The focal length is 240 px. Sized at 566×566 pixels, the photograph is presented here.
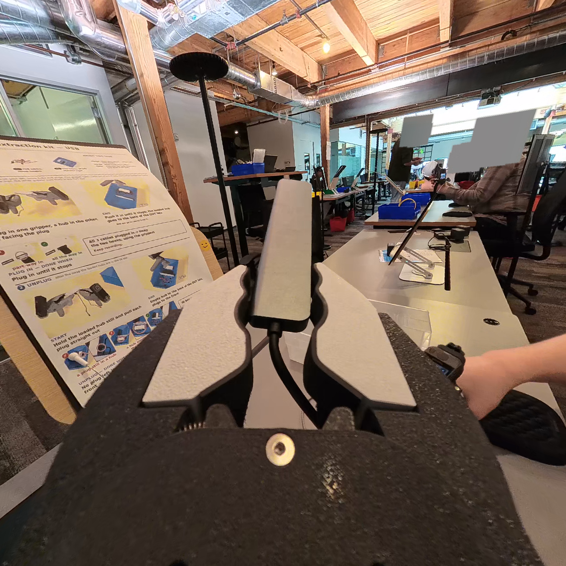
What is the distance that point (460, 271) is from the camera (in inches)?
41.90

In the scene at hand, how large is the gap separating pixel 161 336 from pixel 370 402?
0.223 ft

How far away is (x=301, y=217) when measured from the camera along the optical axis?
148 millimetres

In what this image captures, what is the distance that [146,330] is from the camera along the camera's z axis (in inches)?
15.66

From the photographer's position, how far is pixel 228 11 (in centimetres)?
222.6

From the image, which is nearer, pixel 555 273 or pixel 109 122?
pixel 555 273

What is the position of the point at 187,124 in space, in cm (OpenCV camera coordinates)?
(-196.7, -326.9, 489.9)

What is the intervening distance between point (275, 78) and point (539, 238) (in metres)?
4.927

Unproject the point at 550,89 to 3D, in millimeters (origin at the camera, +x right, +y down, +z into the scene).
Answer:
(5013, -3625, 4454)

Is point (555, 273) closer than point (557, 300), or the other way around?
point (557, 300)

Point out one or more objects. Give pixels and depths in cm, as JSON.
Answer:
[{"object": "printed instruction board", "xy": [92, 260], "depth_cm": 35.9}, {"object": "slim grey USB hub", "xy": [283, 245], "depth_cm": 13.1}, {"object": "watch", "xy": [447, 363], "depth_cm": 29.2}]

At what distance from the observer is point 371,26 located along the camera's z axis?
13.575ft

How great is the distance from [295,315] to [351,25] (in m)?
5.338

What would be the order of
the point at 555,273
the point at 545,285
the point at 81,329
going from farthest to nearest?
the point at 555,273
the point at 545,285
the point at 81,329

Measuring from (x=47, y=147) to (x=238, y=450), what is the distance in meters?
0.588

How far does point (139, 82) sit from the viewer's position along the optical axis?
2409 millimetres

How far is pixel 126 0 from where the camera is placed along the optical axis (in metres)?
1.960

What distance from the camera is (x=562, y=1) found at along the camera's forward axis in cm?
350.6
